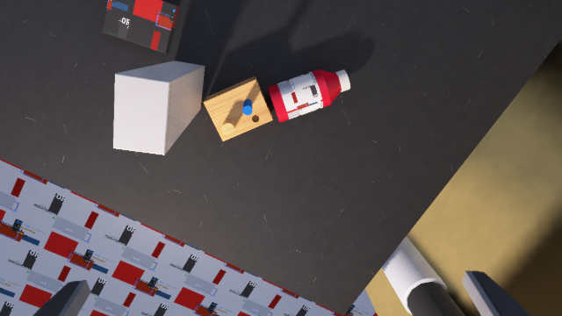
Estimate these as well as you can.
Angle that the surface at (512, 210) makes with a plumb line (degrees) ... 0
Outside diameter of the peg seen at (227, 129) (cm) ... 2
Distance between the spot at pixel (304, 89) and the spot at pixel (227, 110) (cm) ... 11
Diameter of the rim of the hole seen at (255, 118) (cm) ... 1
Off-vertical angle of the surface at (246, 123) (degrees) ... 90
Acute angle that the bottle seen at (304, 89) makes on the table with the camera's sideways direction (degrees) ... 19
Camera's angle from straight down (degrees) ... 19
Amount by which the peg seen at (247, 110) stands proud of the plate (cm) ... 6
